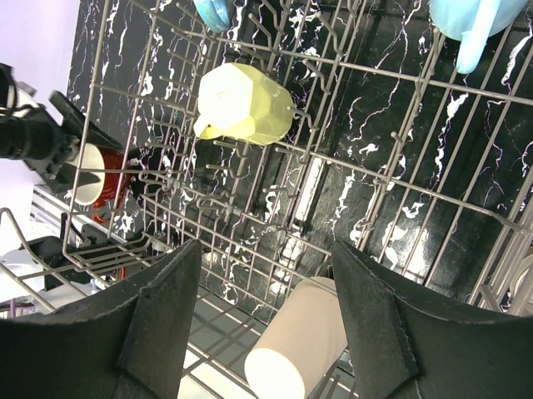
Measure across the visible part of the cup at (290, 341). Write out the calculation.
True span ≈ 6.7 cm
Endpoints: (268, 326), (328, 368)
Apparent span = √((328 − 268)² + (368 − 326)²) = 73 px
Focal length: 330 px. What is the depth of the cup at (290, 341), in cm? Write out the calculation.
Depth = focal length × true span / apparent span = 330 × 6.7 / 73 = 30.3 cm
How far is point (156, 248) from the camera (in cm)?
58.4
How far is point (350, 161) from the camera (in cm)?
41.4
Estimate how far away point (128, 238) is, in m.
0.62
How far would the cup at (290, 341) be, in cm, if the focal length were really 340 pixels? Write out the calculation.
Depth = focal length × true span / apparent span = 340 × 6.7 / 73 = 31.2 cm
